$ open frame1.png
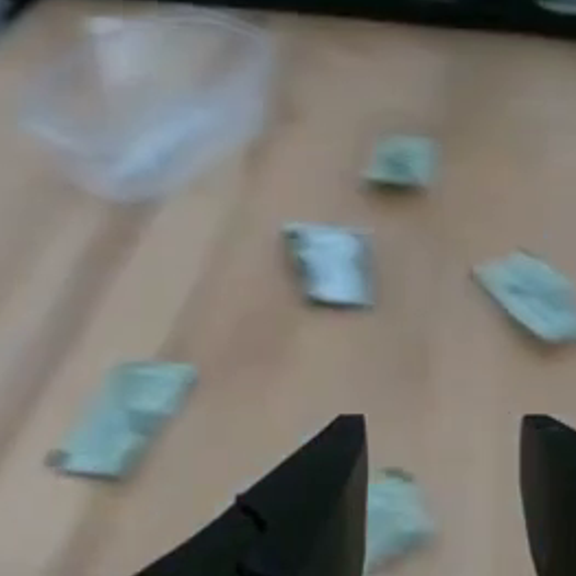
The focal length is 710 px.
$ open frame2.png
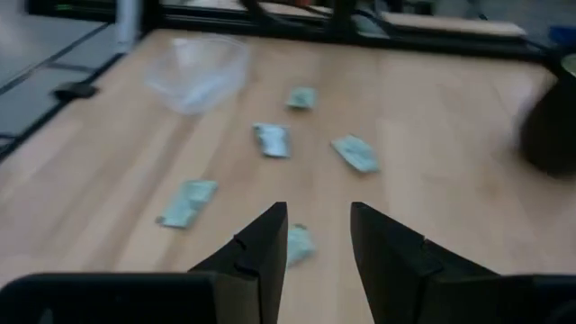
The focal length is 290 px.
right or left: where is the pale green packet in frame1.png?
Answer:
left
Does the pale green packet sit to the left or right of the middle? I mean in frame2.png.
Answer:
left
